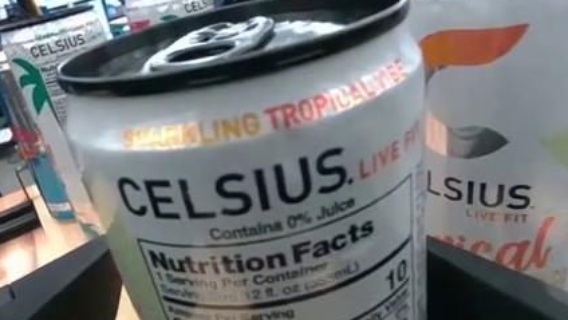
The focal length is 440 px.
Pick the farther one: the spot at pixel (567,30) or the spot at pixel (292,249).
The spot at pixel (567,30).
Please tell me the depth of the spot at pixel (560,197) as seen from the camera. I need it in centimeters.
Roughly 11.1 cm.
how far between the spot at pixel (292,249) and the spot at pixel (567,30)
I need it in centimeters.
Roughly 7.5 cm.
